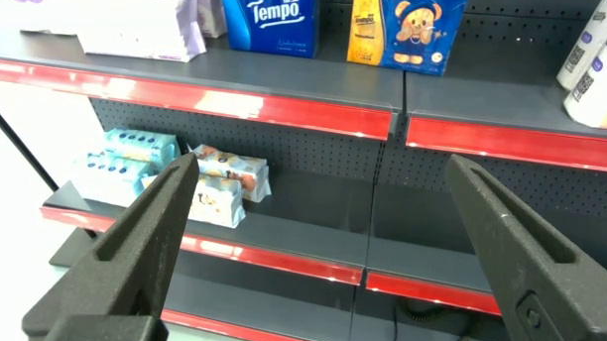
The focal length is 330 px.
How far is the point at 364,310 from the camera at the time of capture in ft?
3.142

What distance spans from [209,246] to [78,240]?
0.803 meters

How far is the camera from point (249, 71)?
50.5 cm

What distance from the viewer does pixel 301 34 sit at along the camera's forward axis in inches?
20.99

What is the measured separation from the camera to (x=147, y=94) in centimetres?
49.6

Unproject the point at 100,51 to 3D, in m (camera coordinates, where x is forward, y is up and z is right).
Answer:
(0.550, 0.203, -0.343)

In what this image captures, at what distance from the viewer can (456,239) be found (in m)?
0.759

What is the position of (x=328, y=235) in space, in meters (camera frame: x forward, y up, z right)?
(0.748, -0.150, 0.060)

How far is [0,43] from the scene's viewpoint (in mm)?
579

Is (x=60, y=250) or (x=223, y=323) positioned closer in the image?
(x=223, y=323)

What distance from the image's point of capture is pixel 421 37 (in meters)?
0.490

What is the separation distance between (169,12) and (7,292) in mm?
1206

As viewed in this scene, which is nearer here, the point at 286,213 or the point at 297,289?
the point at 286,213

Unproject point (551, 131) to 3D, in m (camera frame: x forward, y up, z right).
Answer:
(0.412, 0.049, 0.315)

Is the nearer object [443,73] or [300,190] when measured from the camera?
[443,73]

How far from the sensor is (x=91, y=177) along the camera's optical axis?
2.496ft

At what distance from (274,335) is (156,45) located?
0.790 m

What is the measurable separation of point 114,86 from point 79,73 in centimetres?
6.3

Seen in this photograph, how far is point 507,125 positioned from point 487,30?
28.0 cm

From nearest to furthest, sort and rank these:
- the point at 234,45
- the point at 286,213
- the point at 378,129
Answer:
the point at 378,129
the point at 234,45
the point at 286,213

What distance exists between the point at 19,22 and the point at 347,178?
788mm

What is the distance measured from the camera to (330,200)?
2.731ft

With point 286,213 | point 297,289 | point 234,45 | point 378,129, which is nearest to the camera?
point 378,129
